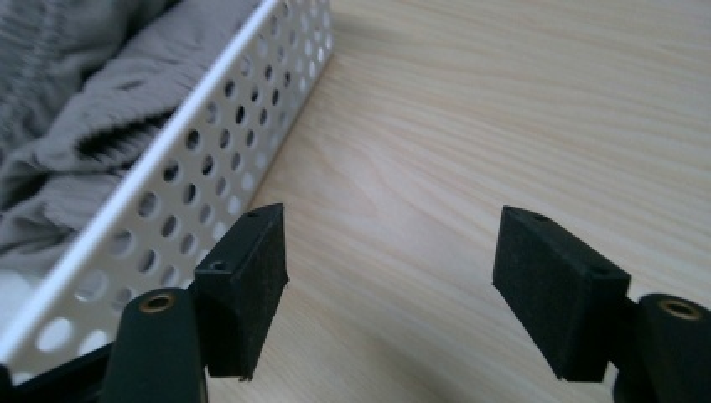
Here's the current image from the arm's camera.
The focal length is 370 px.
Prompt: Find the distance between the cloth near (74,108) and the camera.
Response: ~16.0 cm

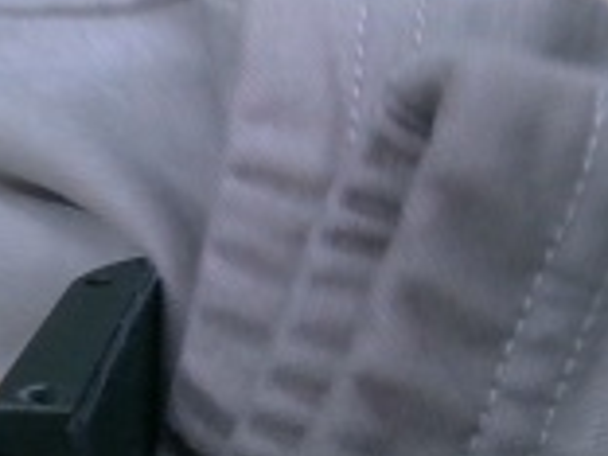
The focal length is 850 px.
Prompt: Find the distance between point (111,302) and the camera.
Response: ~9.2 cm

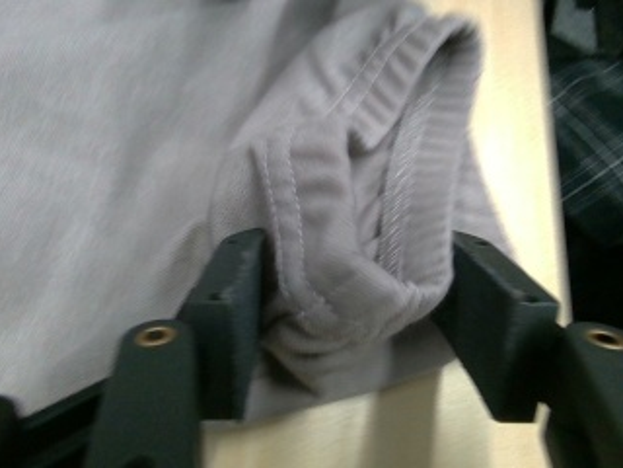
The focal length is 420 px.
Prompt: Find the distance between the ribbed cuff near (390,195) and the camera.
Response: ~9.4 cm

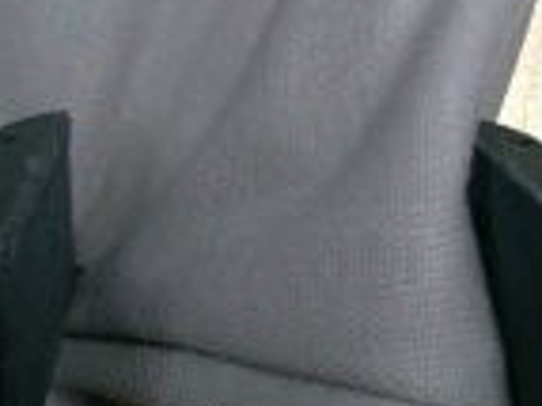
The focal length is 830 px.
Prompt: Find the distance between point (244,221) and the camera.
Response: ~8.9 cm

